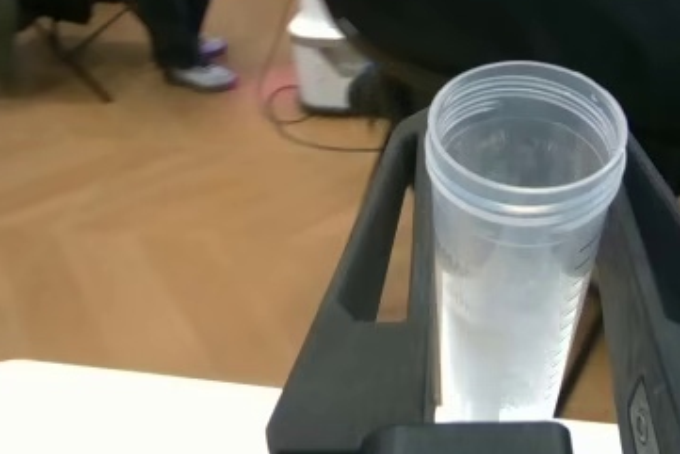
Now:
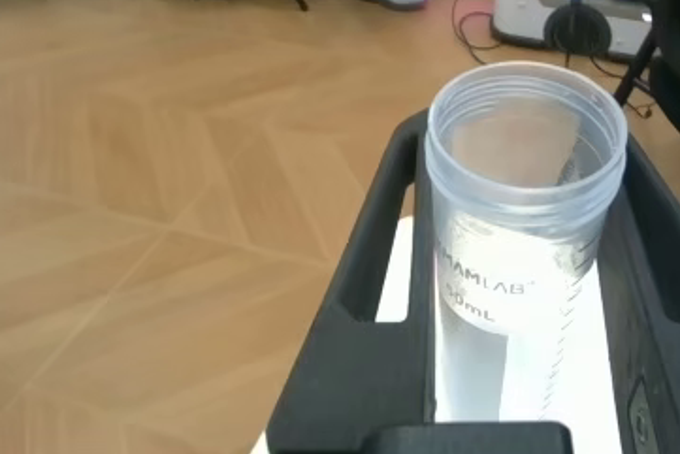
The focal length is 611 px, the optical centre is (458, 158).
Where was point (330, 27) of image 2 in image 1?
[135, 116]
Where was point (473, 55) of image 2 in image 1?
[282, 130]
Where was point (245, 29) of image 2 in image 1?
[41, 128]
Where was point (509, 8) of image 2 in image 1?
[311, 82]
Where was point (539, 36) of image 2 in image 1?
[343, 105]
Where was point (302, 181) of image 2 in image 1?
[96, 285]
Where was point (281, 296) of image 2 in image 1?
hidden
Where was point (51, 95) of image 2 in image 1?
out of view
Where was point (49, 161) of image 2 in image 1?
out of view
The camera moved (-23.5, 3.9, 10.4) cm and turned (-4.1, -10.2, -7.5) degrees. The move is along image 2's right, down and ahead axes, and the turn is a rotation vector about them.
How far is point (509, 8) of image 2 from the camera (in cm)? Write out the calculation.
Same point in image 1: (311, 82)
Lens distortion: small
With the camera's turn undone = (311, 82) rotated by (4.1, 10.2, 7.5) degrees = (435, 28)
Shift in x = 435 - 509 = -74 px
Pixels from centre = 435 - 458 = -23 px
Depth = (focal length × move right - pixels from centre × move ahead) / shift = (611 × (-23.5) - (-23) × 10.4) / (-74) = (-14358.5 - (-239.2)) / (-74) = -14119.3 / (-74) = 190.8 cm
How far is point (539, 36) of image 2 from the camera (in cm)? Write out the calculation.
Same point in image 1: (343, 105)
Lens distortion: small
With the camera's turn undone = (343, 105) rotated by (4.1, 10.2, 7.5) degrees = (463, 54)
Shift in x = 463 - 539 = -76 px
Pixels from centre = 463 - 458 = 5 px
Depth = (focal length × move right - pixels from centre × move ahead) / shift = (611 × (-23.5) - 5 × 10.4) / (-76) = (-14358.5 - 52) / (-76) = -14410.5 / (-76) = 189.6 cm
